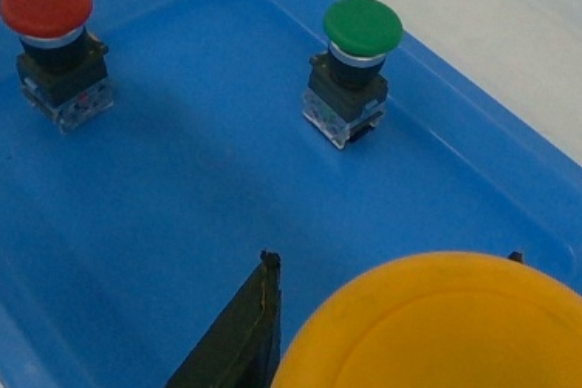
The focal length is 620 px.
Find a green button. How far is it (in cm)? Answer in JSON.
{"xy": [364, 28], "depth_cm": 29.1}
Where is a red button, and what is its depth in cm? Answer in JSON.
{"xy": [45, 10], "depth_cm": 26.8}
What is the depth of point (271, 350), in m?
0.079
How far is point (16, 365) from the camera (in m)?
0.220
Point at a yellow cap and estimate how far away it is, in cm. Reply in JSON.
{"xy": [474, 387], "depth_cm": 6.3}
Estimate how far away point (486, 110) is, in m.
0.335
